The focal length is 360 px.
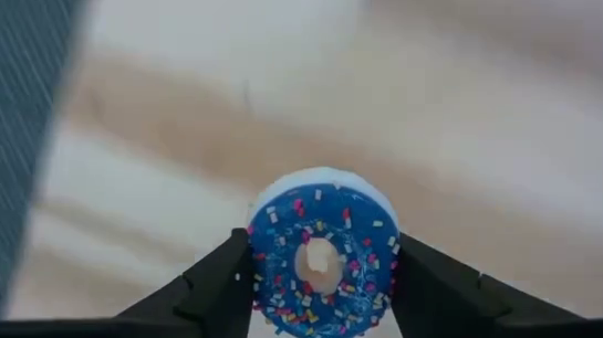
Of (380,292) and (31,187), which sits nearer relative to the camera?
(380,292)

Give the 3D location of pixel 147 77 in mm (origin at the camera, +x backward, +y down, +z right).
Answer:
(-146, -38, -63)

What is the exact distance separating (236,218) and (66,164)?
0.079 meters

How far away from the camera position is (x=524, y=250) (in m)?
0.158

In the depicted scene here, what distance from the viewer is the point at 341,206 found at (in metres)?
0.088

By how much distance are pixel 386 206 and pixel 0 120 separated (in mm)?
166

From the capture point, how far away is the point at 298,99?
0.147 m

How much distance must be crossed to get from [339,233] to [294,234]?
11 mm

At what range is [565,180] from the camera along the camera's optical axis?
5.99 inches

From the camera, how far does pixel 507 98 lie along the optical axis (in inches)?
5.75

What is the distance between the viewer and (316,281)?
9.3 centimetres

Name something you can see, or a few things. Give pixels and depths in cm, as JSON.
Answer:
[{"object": "blue donut", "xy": [323, 256], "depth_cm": 9.2}]

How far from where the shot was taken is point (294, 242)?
0.091m

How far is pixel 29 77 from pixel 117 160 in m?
0.050

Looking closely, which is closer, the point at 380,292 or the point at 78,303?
the point at 380,292

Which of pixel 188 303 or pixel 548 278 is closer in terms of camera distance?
pixel 188 303

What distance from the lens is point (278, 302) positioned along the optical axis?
0.306 feet

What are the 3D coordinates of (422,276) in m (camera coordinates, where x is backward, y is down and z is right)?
(-0.080, 0.024, 0.027)
